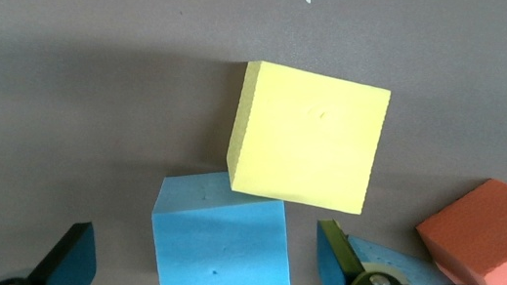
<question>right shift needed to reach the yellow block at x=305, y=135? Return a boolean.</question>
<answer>True</answer>
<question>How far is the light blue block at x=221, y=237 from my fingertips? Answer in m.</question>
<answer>Roughly 0.013 m</answer>
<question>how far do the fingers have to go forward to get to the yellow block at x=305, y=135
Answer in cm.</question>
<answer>Roughly 0.8 cm</answer>
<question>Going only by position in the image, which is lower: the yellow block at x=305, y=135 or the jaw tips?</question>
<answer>The jaw tips</answer>
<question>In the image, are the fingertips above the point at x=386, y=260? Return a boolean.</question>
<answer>True</answer>
